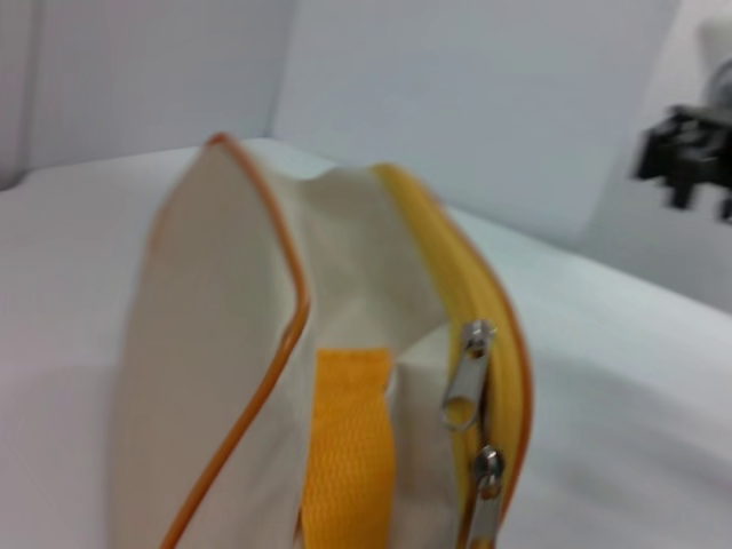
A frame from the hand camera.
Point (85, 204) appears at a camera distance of 488 mm.
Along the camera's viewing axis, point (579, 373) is 476 mm out.
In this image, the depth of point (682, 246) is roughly 778 mm.
